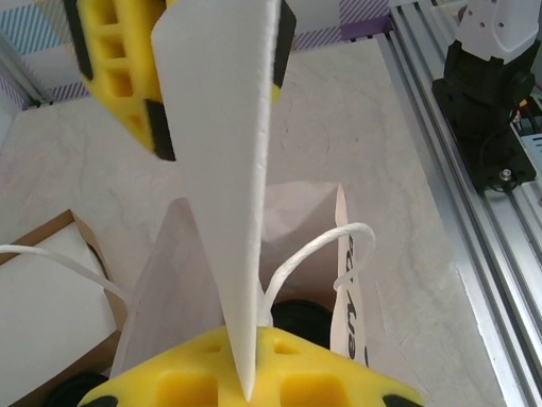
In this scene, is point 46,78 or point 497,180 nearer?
point 497,180

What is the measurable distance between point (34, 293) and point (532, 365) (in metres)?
0.557

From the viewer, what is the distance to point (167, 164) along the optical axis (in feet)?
2.124

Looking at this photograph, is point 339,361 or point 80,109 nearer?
point 339,361

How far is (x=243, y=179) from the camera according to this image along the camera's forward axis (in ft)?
0.203

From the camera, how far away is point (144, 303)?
245 mm

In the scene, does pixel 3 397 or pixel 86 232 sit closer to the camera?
pixel 3 397

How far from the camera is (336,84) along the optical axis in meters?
0.679

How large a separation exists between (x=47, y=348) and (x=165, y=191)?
25.9 centimetres

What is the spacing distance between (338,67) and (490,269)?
39.9 cm

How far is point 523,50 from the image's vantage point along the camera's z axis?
0.439 metres

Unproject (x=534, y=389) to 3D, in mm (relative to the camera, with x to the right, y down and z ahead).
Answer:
(244, 173, 403)

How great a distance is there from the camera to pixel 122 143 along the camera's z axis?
2.271 ft

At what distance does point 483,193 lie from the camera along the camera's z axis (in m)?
0.526

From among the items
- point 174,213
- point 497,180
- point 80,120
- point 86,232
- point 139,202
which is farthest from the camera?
point 80,120

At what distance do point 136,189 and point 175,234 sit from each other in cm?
38.0

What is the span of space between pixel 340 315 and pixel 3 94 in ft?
2.747

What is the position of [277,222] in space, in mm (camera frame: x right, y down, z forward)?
(4, 13, 283)

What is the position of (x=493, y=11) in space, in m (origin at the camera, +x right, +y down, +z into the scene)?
(0.215, -0.186, 0.409)

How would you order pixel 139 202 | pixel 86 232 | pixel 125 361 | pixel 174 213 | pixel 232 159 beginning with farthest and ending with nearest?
1. pixel 139 202
2. pixel 86 232
3. pixel 174 213
4. pixel 125 361
5. pixel 232 159

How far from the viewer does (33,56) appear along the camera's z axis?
0.789 m

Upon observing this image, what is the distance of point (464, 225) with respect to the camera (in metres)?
0.508

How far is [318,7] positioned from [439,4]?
0.695ft
